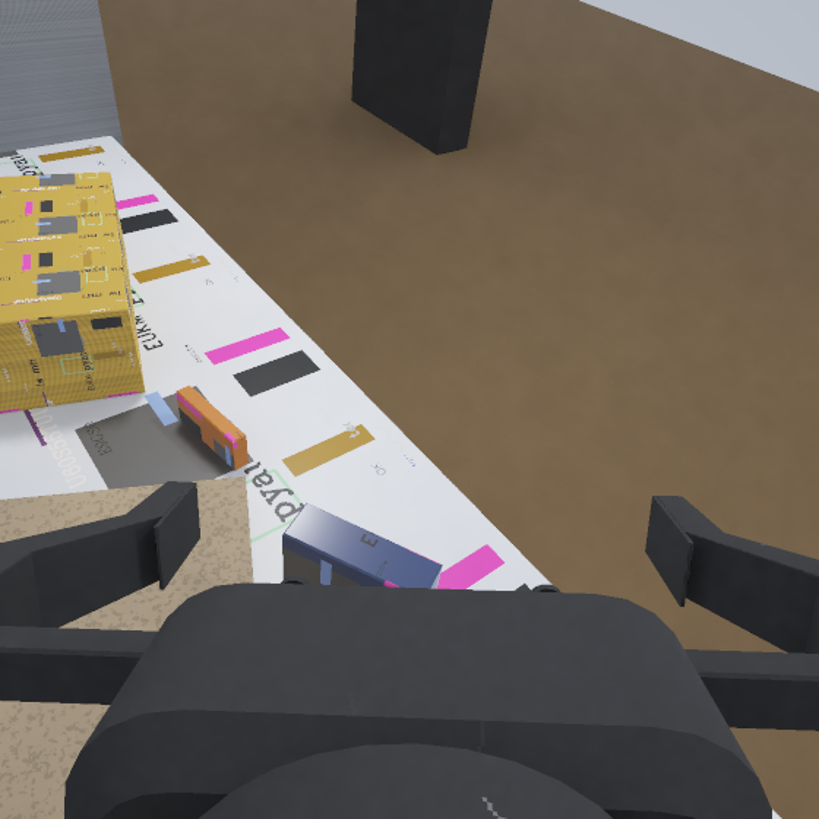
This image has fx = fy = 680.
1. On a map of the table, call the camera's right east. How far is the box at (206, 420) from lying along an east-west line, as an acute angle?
43°
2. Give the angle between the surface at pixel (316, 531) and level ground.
0°
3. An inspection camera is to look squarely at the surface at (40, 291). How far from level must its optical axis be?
90°
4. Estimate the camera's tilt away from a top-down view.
47°
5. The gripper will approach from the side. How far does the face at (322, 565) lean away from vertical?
0°
